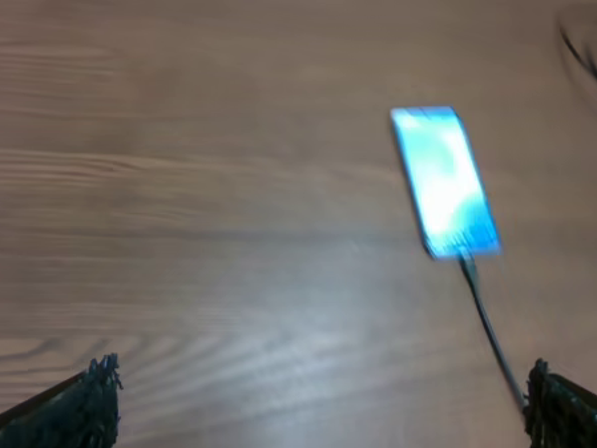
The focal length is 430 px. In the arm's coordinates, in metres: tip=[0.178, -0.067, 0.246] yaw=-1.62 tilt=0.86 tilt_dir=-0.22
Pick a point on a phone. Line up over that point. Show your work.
Phone: pixel (446, 185)
Going straight down, the gripper lands at: (256, 409)
Offset right in the image ≈ 0.170 m
Offset up in the image ≈ 0.208 m
Image right, in the arm's axes = (cos(yaw), sin(yaw)) = (cos(-1.62), sin(-1.62)) = (-0.049, -0.999)
Image up, in the arm's axes = (-sin(yaw), cos(yaw)) = (0.999, -0.049)
Move = offset right × image right + offset up × image up = 0.170 × (-0.049, -0.999) + 0.208 × (0.999, -0.049) = (0.199, -0.180) m
Goal = tip + move = (0.178, -0.067) + (0.199, -0.180) = (0.377, -0.247) m
Distance to move = √(0.199² + (-0.180)²) = 0.268 m
Lined up to begin with (within 0.02 m)? 0.268 ≥ 0.02, so no
